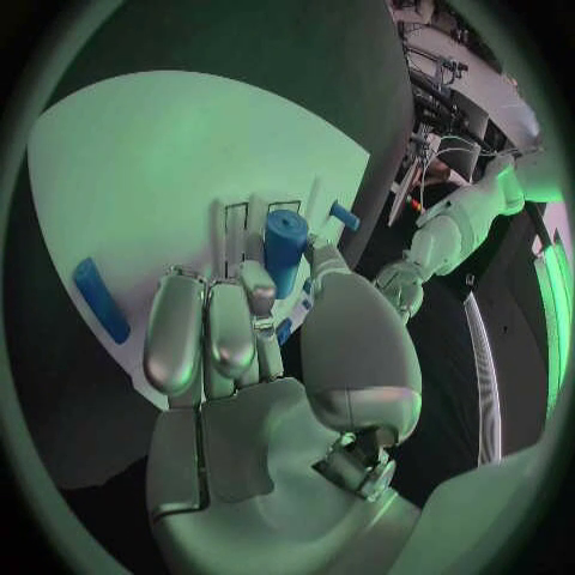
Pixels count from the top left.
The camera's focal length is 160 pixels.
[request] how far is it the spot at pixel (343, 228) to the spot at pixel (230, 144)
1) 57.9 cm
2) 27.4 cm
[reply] 2
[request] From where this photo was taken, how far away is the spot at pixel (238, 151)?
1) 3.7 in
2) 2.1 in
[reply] 1
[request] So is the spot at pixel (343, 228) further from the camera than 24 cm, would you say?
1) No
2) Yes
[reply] 2
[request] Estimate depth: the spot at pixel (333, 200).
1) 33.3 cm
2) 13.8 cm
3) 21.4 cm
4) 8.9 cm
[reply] 3
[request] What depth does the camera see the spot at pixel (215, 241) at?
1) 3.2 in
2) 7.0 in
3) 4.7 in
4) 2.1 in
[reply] 3
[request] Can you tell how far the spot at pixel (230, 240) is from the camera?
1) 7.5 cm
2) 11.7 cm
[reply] 2
